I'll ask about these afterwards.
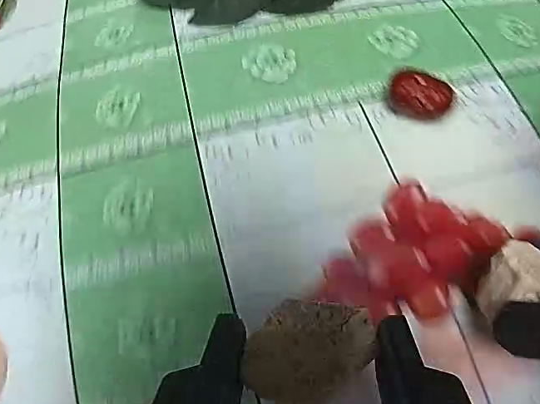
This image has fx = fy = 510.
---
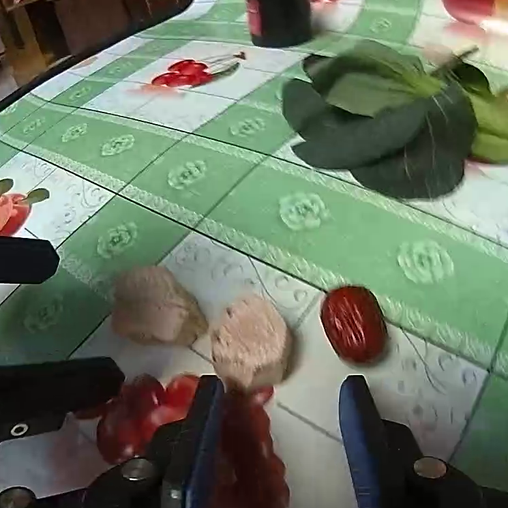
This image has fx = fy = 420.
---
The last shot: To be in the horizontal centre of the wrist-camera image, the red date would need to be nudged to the left.
